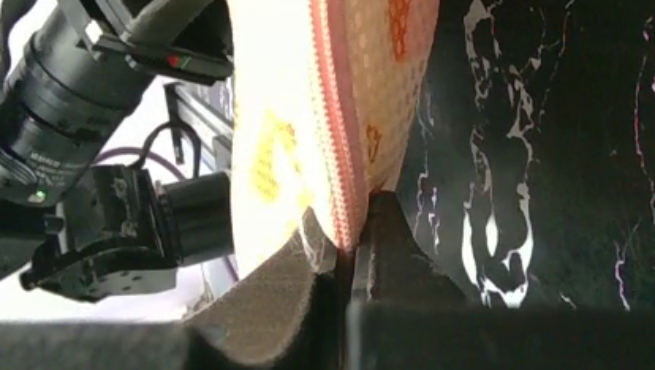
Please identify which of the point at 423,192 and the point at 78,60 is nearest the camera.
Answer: the point at 423,192
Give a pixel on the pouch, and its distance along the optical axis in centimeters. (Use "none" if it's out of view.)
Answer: 339,103, 11.0 cm
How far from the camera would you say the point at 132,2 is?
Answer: about 29.1 cm
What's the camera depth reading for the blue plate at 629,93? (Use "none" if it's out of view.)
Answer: none
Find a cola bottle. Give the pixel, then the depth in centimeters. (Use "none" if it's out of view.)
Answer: none
